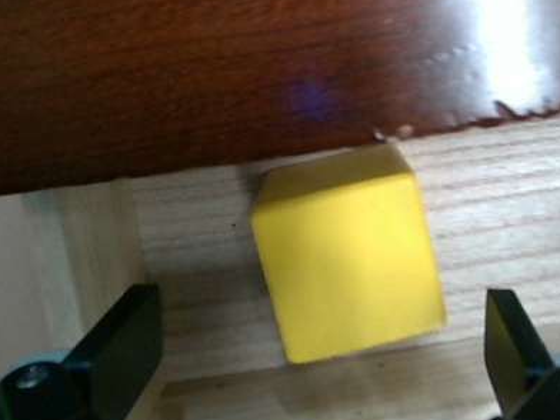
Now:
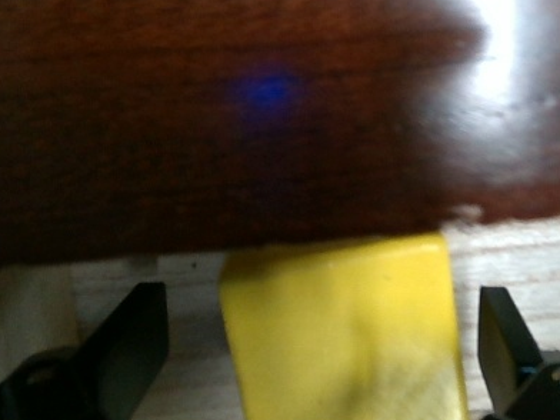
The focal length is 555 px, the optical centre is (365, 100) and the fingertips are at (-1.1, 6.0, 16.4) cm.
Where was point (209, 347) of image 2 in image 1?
[248, 292]
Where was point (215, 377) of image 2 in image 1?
[256, 317]
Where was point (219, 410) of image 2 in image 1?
[261, 342]
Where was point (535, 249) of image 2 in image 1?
[507, 199]
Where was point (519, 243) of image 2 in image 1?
[493, 195]
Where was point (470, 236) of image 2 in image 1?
[453, 191]
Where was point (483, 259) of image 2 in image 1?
[465, 209]
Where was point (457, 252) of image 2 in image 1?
[443, 204]
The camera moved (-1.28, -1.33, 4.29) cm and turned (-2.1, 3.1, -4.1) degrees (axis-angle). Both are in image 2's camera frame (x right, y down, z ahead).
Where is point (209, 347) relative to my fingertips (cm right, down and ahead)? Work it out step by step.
In image 1: (248, 292)
Lens distortion: small
With the camera's turn undone = (248, 292) rotated by (2.1, -3.1, 4.1) degrees = (205, 262)
Disparity in y = 262 − 347 = -85 px
Pixels from centre = 262 − 100 = 162 px
Depth = (focal length × move down − pixels from centre × move ahead) / disparity = (555 × (-1.33) − 162 × 4.29) / (-85) = (-738.15 − 694.98) / (-85) = -1433.13 / (-85) = 16.9 cm
Right of the camera = (x − centre x) × depth / focal length = (209 − 365) × 16.9 / 555 = -4.8 cm
Down from the camera = (y − centre y) × depth / focal length = (347 − 100) × 16.9 / 555 = 7.5 cm
Offset = (right, down, depth) − fingertips = (-4.8, 7.5, 16.9) − (-1.1, 6.0, 16.4) = (-3.7, 1.5, 0.5) cm
Between the fingers? maybe
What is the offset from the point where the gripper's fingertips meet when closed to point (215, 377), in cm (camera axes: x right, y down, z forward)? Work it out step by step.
In image 1: (256, 317)
Lens distortion: small
With the camera's turn undone = (256, 317) rotated by (2.1, -3.1, 4.1) degrees = (212, 287)
Disparity in y = 287 − 377 = -90 px
Pixels from centre = 287 − 100 = 187 px
Depth = (focal length × move down − pixels from centre × move ahead) / disparity = (555 × (-1.33) − 187 × 4.29) / (-90) = (-738.15 − 802.23) / (-90) = -1540.38 / (-90) = 17.1 cm
Right of the camera = (x − centre x) × depth / focal length = (215 − 365) × 17.1 / 555 = -4.6 cm
Down from the camera = (y − centre y) × depth / focal length = (377 − 100) × 17.1 / 555 = 8.5 cm
Offset = (right, down, depth) − fingertips = (-4.6, 8.5, 17.1) − (-1.1, 6.0, 16.4) = (-3.5, 2.5, 0.7) cm
Between the fingers? no
